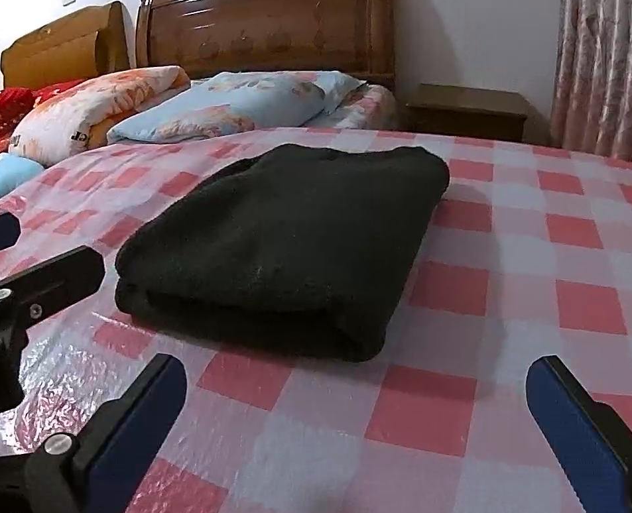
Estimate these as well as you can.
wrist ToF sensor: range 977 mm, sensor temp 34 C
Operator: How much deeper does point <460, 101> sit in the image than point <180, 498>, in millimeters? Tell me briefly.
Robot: Around 1322 millimetres, I think.
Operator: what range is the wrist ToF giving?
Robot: The wrist ToF reads 977 mm.
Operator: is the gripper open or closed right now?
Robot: It's open, with the two front fingers spread well apart.
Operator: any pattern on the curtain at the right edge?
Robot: Yes, it has a mottled pinkish pattern on it.
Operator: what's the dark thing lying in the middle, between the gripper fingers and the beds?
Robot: a folded piece of dark fabric
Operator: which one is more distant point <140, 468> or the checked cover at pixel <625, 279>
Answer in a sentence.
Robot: I think the checked cover at pixel <625, 279>.
